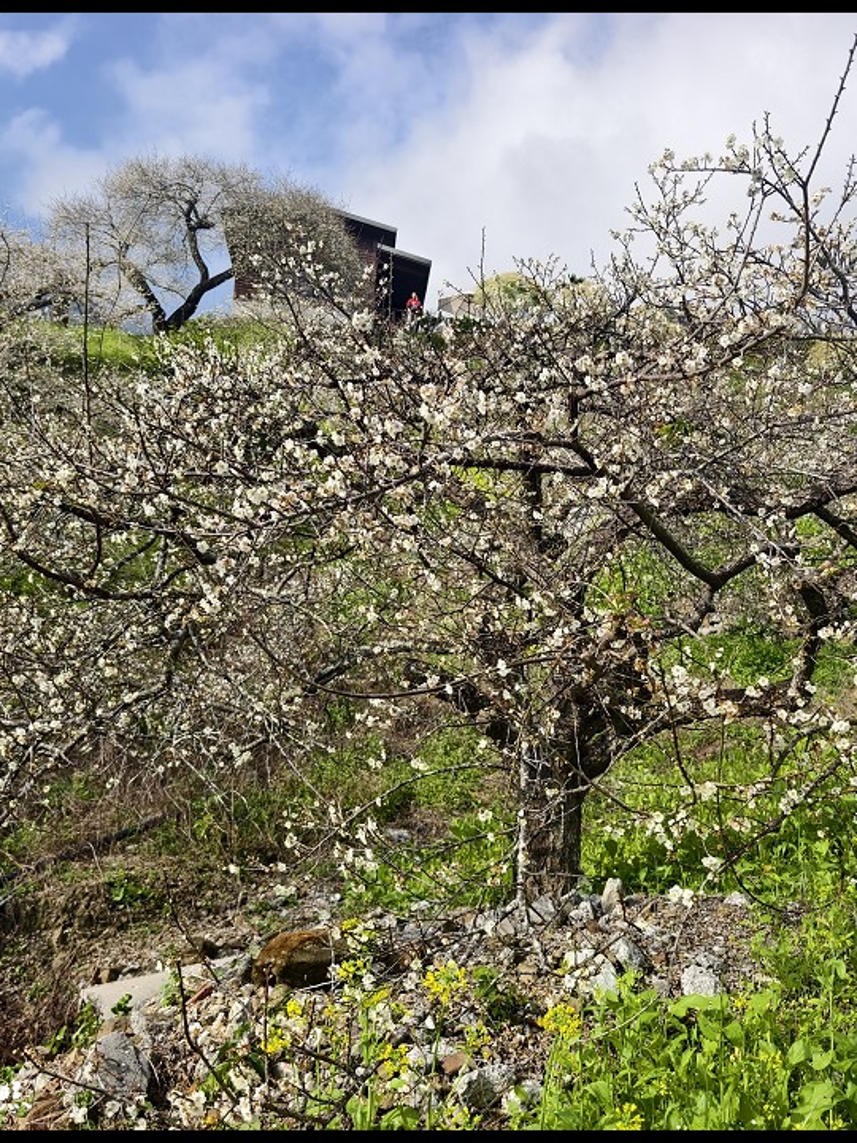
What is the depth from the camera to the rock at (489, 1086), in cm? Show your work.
Edges: (456, 1083), (514, 1083)
Actual size parallel to the image plane ≈ 23.5 cm
Size in the image = 514 - 456 = 58 px
Focal length ≈ 880 px
Distance = focal length × actual size / size in the image = 880 × 23.5 / 58 = 356.6 cm
